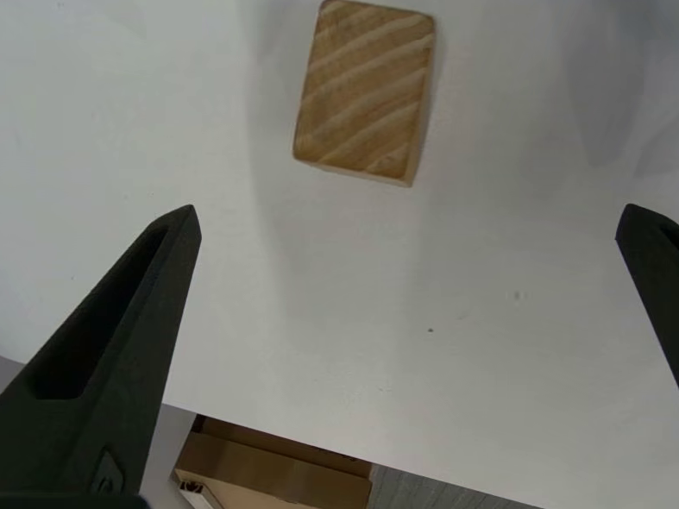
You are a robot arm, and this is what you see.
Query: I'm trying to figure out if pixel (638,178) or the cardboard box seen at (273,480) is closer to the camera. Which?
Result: pixel (638,178)
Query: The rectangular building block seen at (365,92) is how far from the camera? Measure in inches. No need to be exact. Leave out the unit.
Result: 5
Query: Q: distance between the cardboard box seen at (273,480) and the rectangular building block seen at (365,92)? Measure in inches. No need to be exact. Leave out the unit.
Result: 34
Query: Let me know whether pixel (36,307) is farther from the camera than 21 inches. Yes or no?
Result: No.
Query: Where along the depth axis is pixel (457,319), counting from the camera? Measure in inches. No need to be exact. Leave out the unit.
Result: 7
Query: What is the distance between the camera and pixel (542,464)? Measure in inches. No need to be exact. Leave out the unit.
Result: 10
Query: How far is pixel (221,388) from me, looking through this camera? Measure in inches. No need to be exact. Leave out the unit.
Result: 11
